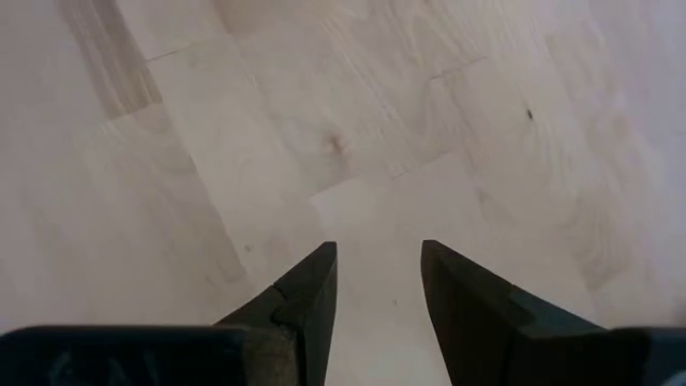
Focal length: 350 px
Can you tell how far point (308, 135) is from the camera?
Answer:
The camera is separated from point (308, 135) by 19.1cm.
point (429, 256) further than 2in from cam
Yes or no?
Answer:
yes
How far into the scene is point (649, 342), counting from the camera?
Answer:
Looking through the camera, point (649, 342) is about 3.5cm away.
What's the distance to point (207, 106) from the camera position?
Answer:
Point (207, 106) is at a depth of 18.0cm.
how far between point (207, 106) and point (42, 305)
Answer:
Point (207, 106) and point (42, 305) are 12.1cm apart.
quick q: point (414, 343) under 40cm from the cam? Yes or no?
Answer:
yes
